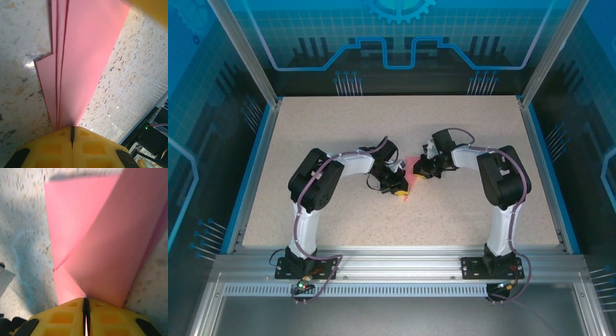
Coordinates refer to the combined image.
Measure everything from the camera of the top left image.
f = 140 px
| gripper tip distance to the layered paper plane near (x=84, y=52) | 5.7 centimetres |
